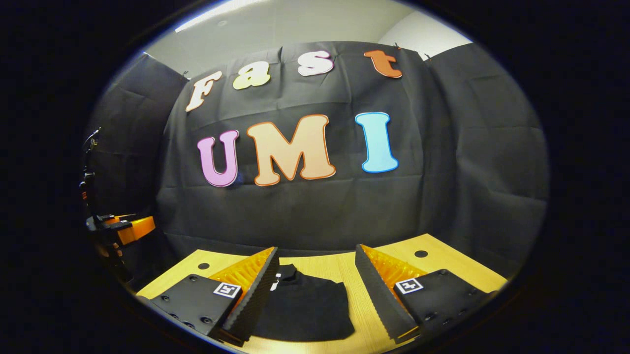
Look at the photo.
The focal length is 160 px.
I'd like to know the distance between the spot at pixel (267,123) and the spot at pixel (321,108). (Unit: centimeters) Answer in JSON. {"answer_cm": 25.1}
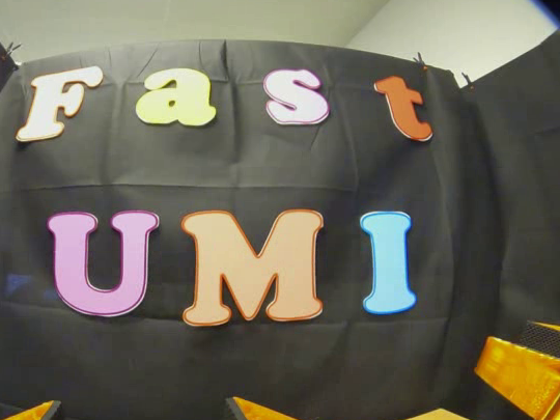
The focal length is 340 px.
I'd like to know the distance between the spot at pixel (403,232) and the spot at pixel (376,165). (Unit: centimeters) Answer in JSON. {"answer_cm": 20.6}
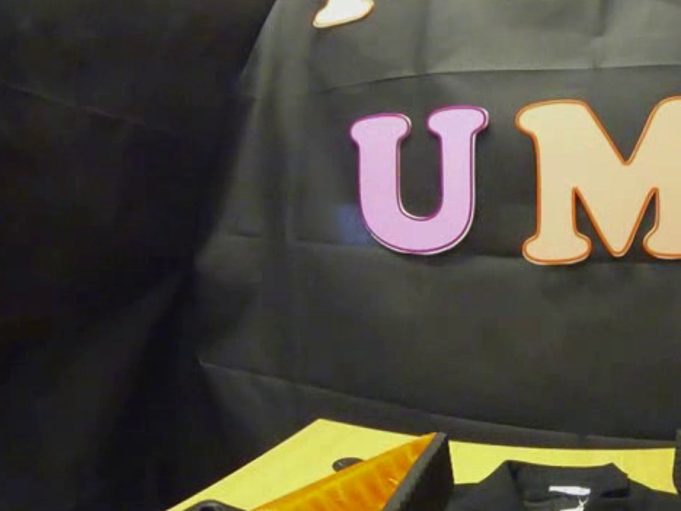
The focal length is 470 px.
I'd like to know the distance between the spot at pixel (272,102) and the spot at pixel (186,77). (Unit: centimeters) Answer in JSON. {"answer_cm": 23.4}
